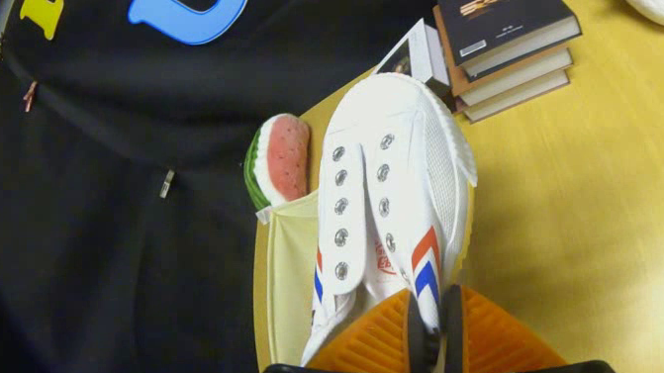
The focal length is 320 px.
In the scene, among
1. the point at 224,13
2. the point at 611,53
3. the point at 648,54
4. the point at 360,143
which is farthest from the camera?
the point at 224,13

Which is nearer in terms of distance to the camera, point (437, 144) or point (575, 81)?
point (437, 144)

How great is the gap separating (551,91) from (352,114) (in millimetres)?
362

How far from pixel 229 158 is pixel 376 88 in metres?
1.05

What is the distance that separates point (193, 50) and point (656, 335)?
1144 mm

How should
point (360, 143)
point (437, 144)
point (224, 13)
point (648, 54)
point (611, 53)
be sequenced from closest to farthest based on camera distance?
point (437, 144), point (360, 143), point (648, 54), point (611, 53), point (224, 13)

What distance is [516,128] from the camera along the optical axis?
40.0 centimetres

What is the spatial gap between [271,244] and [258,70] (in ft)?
2.13

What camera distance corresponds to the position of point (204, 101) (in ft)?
3.11

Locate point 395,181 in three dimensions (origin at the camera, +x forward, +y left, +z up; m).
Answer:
(0.151, -0.030, 0.003)

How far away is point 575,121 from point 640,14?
0.27 m

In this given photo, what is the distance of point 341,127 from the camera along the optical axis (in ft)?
0.63

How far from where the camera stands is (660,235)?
20.0cm

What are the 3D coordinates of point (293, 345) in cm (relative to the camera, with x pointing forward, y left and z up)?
(36.7, 6.6, -22.7)

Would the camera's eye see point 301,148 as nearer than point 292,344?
No

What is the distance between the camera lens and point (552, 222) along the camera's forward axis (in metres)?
0.31

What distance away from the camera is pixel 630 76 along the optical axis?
0.27 m

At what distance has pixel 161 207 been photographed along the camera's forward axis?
106.9 cm

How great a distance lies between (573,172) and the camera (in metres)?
0.31

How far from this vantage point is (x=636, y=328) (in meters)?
0.19

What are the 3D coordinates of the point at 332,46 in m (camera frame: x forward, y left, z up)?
(0.803, 0.023, 0.422)

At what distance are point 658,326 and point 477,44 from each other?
44.6 cm

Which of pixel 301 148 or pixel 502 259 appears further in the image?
pixel 301 148
